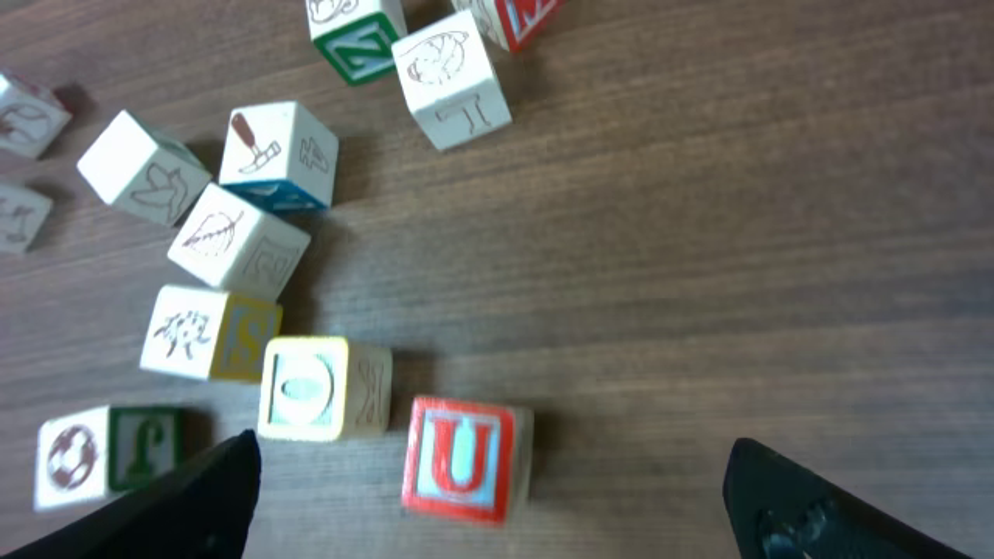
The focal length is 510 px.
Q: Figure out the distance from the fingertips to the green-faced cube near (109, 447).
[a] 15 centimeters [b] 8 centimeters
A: a
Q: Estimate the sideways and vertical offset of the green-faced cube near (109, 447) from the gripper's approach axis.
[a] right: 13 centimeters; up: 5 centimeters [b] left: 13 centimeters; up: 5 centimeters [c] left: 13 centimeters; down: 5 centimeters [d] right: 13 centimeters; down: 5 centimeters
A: c
